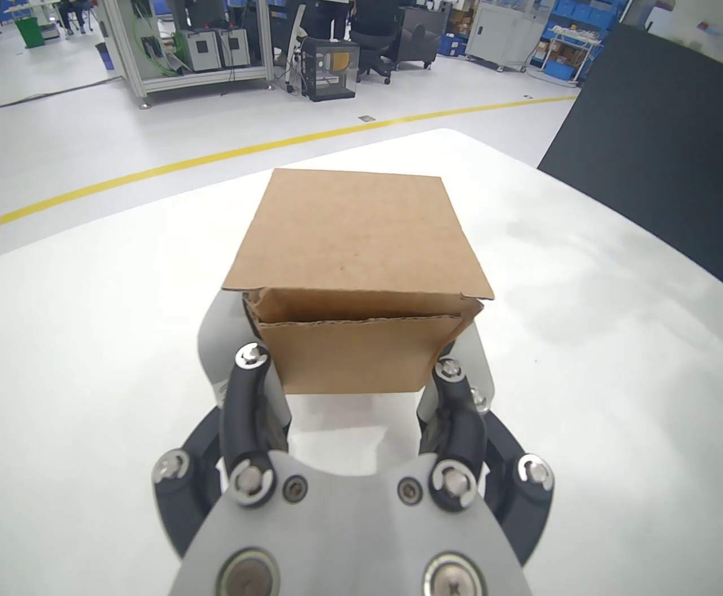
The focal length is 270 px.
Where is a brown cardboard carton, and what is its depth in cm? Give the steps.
Pixel: (357, 274)
Edges: (225, 281), (487, 281)
Size in the image = 487 - 225 = 262 px
Actual size ~ 8.3 cm
Distance = focal length * actual size / size in the image = 270 * 8.3 / 262 = 8.6 cm
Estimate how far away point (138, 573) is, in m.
0.114
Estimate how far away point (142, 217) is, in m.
0.271
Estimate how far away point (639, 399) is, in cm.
19.0
